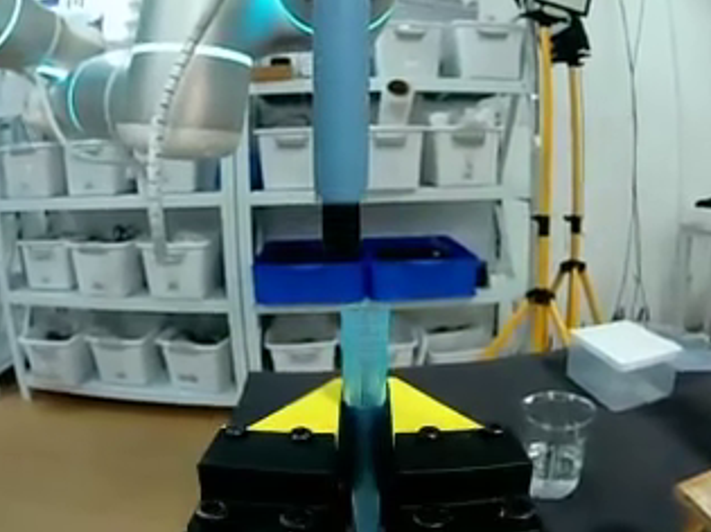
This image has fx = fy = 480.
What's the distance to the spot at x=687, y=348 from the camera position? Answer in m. around 0.56m
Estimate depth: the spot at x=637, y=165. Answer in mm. around 2293mm
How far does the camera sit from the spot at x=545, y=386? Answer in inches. around 23in
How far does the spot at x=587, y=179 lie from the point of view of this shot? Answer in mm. around 2286mm
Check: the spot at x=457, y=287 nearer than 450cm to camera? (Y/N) Y
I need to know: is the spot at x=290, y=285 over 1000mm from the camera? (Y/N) Y
